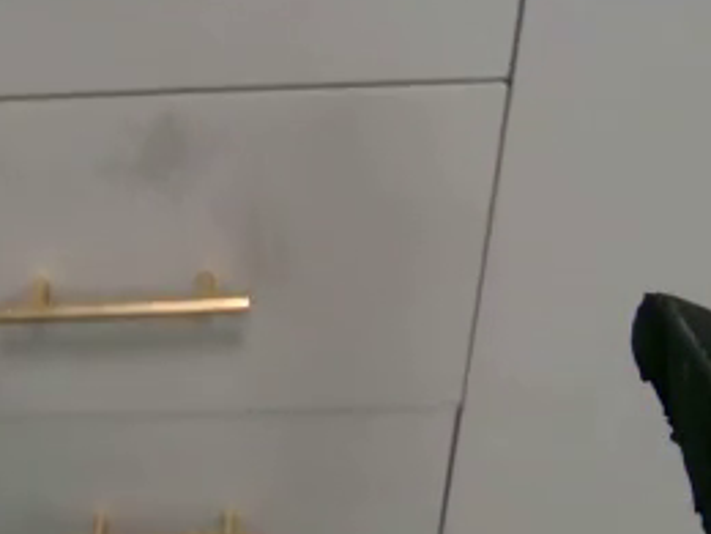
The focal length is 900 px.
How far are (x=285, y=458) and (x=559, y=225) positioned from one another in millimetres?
250

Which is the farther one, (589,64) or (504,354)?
(504,354)

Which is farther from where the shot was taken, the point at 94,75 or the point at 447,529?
the point at 447,529

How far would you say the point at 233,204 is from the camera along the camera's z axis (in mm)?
479

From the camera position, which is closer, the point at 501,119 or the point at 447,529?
the point at 501,119

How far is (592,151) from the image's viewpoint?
1.585ft

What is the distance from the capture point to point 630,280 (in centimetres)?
54.3

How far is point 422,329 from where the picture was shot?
0.553 m

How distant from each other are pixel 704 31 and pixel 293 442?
13.74 inches

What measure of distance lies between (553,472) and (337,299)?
239 mm

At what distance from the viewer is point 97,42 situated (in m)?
0.411

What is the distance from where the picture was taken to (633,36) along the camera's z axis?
1.457 feet

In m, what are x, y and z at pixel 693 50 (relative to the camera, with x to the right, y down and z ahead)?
(0.158, -0.102, 0.452)

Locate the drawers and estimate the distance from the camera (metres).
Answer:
(110, 193), 0.463 metres

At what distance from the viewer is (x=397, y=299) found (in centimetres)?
53.4

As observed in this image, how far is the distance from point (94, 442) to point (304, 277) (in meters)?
0.204

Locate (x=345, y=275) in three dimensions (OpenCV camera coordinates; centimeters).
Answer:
(-0.7, 0.5, 51.8)

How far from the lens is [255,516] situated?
2.169ft
